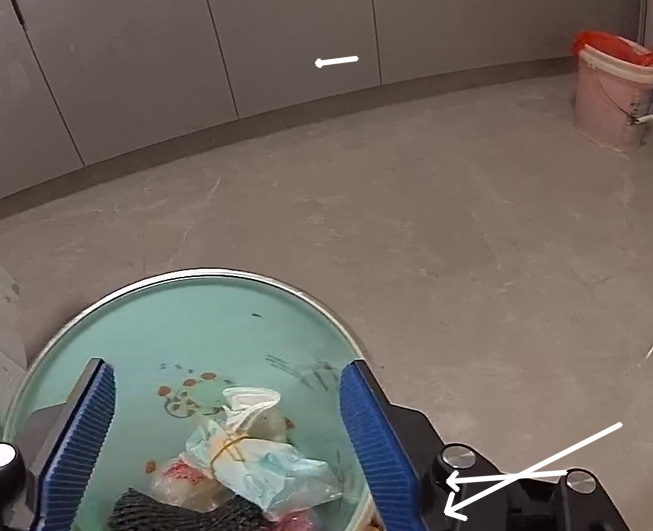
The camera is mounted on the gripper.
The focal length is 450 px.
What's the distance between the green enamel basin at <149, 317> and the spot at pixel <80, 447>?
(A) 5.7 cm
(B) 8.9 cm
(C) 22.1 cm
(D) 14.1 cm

(C)

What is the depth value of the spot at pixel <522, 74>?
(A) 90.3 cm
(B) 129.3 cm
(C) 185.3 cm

(B)

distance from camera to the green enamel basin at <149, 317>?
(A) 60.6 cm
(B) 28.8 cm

(B)

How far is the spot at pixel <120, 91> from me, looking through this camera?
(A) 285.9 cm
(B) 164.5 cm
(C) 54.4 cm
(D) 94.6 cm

(D)

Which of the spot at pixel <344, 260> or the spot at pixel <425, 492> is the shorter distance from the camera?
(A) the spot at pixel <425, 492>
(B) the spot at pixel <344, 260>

(A)

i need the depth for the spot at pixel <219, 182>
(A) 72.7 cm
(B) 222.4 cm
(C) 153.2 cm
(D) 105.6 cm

(D)

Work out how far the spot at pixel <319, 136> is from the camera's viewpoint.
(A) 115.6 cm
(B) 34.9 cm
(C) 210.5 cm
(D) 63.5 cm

(A)

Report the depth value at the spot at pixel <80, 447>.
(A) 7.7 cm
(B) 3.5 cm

(A)

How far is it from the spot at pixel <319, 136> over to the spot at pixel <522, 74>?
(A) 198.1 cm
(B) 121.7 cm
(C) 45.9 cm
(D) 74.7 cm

(D)

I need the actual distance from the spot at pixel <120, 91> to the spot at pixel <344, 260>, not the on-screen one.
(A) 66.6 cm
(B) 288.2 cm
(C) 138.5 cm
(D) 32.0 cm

(A)

